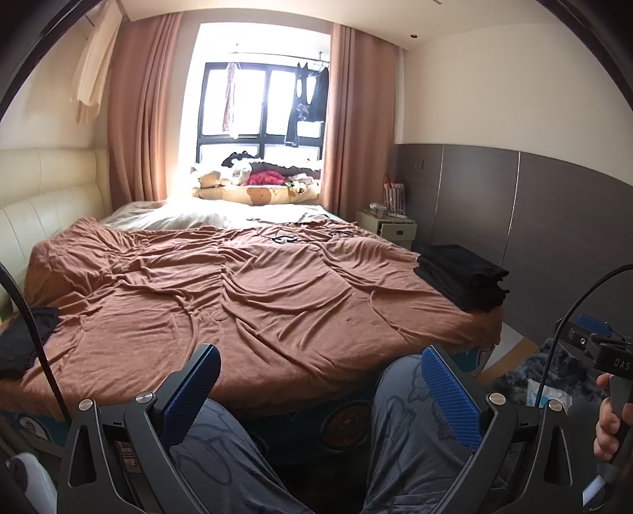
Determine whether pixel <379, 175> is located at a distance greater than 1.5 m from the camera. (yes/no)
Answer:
Yes.
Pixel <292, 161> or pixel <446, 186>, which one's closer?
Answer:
Pixel <446, 186>.
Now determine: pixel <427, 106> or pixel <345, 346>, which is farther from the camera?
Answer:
Pixel <427, 106>.
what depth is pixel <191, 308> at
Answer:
0.55 m.
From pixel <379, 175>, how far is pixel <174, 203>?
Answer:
1.72 m.
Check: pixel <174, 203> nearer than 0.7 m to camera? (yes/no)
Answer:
No.
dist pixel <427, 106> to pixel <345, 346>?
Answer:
2.16 m.
